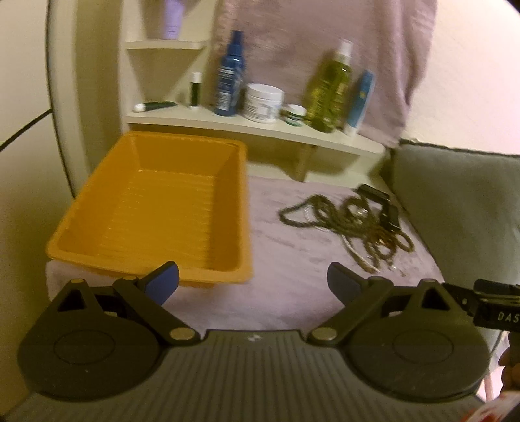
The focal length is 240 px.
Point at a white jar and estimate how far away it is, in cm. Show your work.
Position in the image: (264, 100)
Edge pixels: (245, 100), (281, 106)
Size in the image = sqrt((281 - 245)^2 + (106 - 100)^2) = 36 px
Real size: about 6.1 cm
Distance from the camera = focal length * real size / size in the image = 240 * 6.1 / 36 = 40.7 cm
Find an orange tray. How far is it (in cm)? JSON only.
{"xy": [165, 197], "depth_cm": 35.8}
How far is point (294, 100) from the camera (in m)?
0.428
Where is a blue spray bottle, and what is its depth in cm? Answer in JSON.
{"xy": [231, 69], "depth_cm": 34.3}
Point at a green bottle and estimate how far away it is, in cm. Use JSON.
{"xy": [327, 94], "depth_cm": 38.1}
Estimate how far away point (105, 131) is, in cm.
46.8
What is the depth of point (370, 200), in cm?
45.5
